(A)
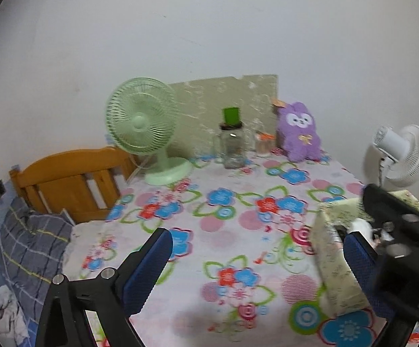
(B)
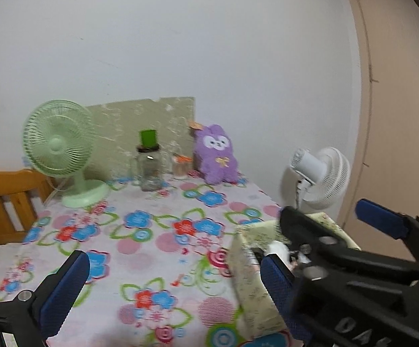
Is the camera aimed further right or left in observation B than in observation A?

right

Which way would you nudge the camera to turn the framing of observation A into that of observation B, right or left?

right

